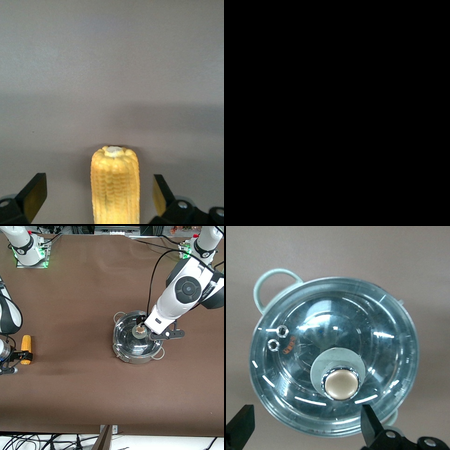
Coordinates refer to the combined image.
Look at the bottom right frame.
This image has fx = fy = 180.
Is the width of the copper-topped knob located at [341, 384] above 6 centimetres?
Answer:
no
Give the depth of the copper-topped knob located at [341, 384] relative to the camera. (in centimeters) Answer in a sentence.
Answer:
The copper-topped knob located at [341, 384] lies at roughly 20.2 centimetres from the camera.
